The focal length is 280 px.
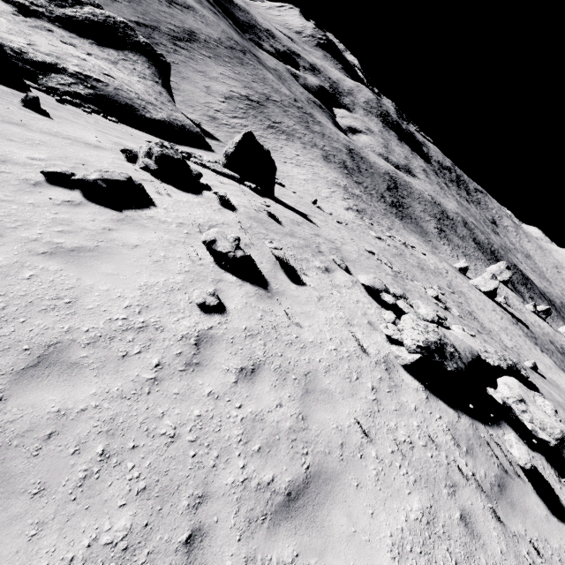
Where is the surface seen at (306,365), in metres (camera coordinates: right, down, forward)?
(0.49, 1.66, 5.67)

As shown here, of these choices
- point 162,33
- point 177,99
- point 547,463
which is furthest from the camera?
point 162,33

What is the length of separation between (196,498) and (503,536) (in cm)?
494

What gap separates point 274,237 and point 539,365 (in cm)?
2068

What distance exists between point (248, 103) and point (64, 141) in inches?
2054

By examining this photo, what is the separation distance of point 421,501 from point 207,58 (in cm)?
7269

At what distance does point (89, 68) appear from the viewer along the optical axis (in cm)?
2061

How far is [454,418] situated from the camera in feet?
20.0

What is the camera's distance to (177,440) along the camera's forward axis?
3.96 metres

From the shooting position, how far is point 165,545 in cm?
323

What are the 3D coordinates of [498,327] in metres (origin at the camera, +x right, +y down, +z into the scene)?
(17.44, 3.67, 22.83)

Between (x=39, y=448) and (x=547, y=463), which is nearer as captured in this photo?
(x=39, y=448)

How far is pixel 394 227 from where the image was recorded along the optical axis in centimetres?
4512

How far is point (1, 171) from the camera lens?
22.2ft

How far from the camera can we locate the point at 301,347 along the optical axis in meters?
5.92

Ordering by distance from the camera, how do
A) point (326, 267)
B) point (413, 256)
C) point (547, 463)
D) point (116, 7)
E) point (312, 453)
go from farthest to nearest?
point (116, 7) > point (413, 256) > point (326, 267) > point (547, 463) > point (312, 453)

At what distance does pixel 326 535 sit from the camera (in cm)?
387

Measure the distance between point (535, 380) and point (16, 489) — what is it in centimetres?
1711

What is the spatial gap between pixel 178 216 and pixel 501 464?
31.7ft

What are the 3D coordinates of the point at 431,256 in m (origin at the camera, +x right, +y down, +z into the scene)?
(21.75, -3.81, 41.31)

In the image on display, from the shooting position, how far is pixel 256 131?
149ft

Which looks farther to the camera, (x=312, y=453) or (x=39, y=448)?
(x=312, y=453)

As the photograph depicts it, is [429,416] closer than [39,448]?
No
